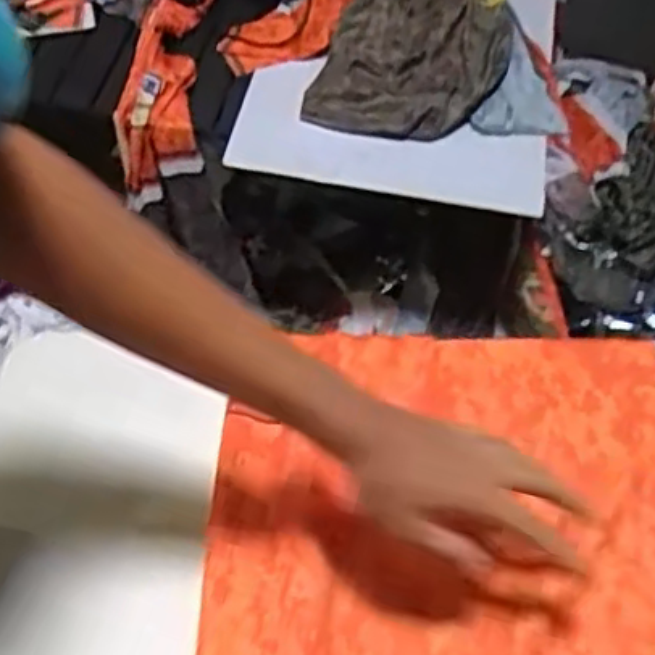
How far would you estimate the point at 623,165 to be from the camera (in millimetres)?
1674

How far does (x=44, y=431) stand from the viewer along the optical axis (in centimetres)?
66.8

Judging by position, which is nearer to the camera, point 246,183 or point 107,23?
point 107,23

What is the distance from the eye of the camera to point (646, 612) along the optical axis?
1.975 ft

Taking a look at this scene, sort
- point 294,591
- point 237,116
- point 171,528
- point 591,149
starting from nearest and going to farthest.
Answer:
point 294,591 → point 171,528 → point 237,116 → point 591,149

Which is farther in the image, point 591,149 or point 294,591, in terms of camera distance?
point 591,149

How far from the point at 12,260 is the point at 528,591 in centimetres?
38.0

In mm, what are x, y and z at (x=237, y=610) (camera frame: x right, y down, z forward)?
(-52, 167, 560)

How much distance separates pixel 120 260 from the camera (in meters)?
0.461

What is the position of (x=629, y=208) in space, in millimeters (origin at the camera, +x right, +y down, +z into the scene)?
(545, -215, 1631)

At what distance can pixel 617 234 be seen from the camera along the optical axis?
64.13 inches

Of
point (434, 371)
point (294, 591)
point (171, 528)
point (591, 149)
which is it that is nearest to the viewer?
point (294, 591)

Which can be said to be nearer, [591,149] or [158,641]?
[158,641]

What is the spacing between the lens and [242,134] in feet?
4.074

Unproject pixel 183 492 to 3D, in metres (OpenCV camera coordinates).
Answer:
(-0.098, 0.112, 0.641)

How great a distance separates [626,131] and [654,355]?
1141 millimetres

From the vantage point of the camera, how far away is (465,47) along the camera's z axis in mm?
1282

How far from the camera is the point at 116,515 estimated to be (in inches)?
25.10

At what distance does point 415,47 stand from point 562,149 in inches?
19.41

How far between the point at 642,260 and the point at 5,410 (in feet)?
4.114

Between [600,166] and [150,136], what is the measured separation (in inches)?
33.49

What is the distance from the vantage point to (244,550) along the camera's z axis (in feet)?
1.928

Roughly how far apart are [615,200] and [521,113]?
1.507 ft
